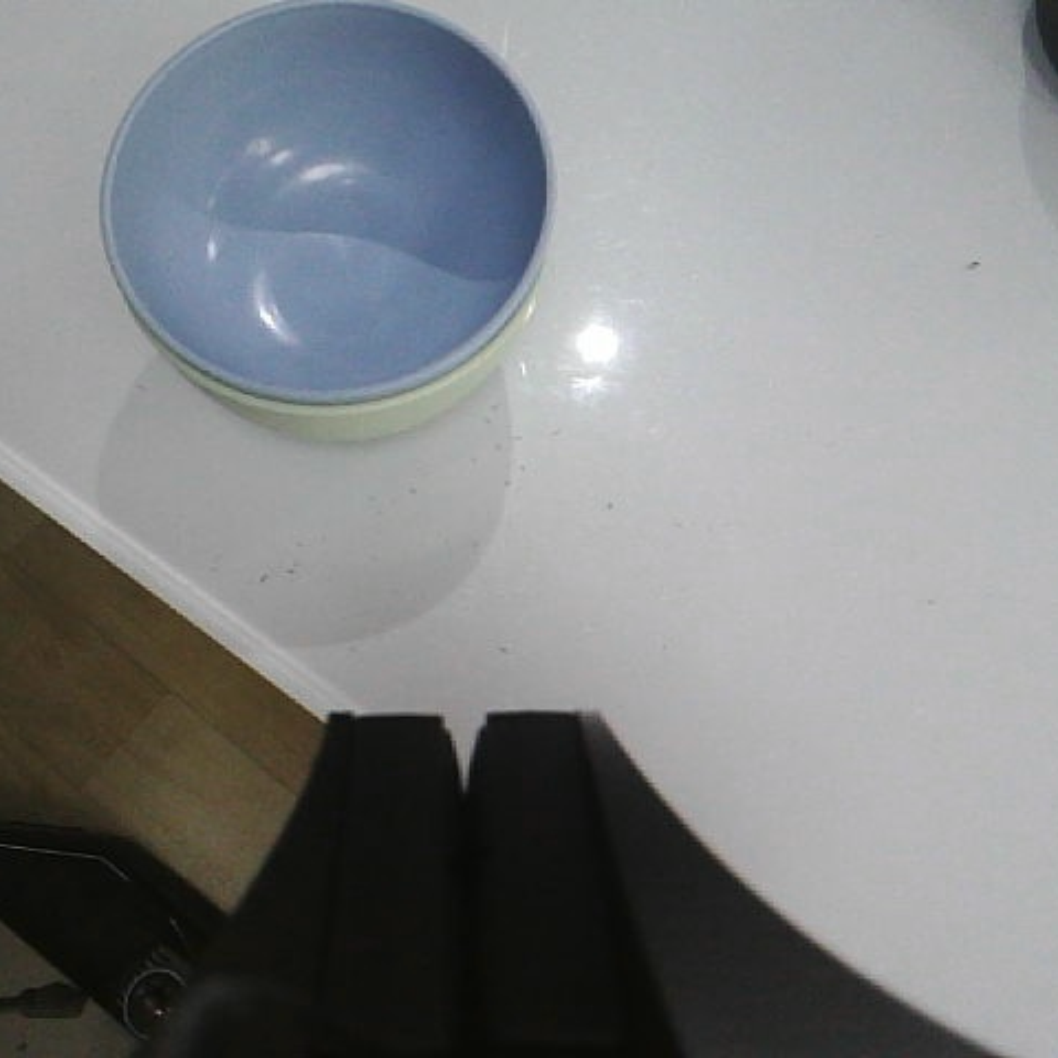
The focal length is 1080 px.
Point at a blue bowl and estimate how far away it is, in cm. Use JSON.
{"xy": [327, 177], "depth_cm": 38.3}
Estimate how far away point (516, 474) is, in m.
0.37
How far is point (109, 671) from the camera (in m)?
1.13
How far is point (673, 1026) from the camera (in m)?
0.07
